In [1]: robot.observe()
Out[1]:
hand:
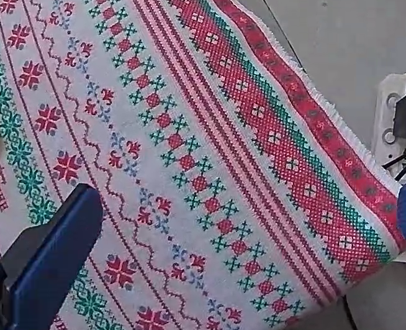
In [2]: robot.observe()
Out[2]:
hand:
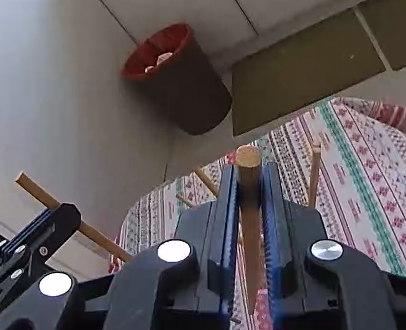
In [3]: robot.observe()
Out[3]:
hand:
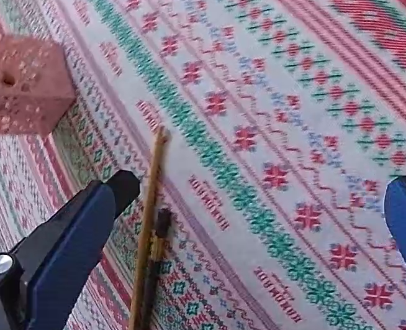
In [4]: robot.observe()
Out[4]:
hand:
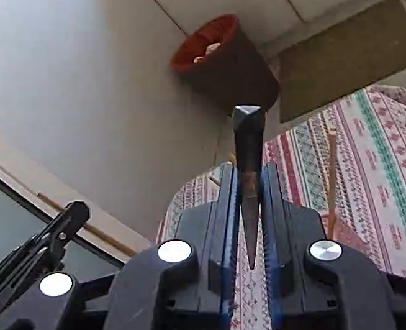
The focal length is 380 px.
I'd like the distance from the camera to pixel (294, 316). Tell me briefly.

Approximately 0.068 m.

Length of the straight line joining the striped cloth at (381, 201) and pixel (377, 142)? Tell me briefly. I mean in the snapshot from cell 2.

About 0.108 m apart.

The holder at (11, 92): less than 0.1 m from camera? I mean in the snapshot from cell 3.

no

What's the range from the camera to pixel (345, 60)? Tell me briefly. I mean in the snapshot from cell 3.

It's about 0.172 m away.

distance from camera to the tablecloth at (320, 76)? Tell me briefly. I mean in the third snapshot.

I'd say 0.183 m.

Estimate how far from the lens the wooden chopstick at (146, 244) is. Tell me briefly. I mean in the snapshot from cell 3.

Its depth is about 0.282 m.

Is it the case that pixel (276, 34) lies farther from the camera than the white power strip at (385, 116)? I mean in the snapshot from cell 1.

yes

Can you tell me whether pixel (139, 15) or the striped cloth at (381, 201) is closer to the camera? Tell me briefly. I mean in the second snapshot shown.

Looks like the striped cloth at (381, 201).

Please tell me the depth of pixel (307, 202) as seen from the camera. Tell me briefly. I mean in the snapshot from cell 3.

The camera is 0.196 m from pixel (307, 202).

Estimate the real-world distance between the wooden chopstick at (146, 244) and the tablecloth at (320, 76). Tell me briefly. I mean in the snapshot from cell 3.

About 0.176 m.

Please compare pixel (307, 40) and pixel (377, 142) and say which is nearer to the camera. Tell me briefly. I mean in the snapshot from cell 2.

That's pixel (377, 142).

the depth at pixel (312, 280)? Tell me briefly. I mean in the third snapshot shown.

0.200 m.

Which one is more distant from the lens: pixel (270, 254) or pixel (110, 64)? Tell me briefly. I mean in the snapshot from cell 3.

I'd go with pixel (110, 64).

